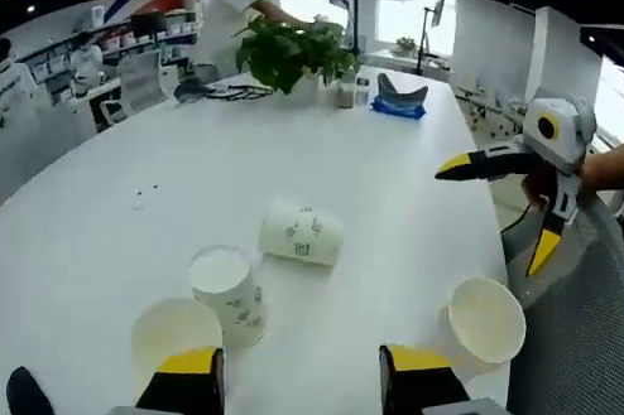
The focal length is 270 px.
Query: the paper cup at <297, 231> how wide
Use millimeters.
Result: 56 millimeters
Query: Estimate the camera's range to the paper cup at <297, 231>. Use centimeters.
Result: 28.2 centimeters
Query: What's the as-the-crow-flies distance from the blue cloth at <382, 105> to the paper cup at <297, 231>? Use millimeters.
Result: 673 millimeters
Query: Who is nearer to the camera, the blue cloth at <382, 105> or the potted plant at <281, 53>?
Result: the potted plant
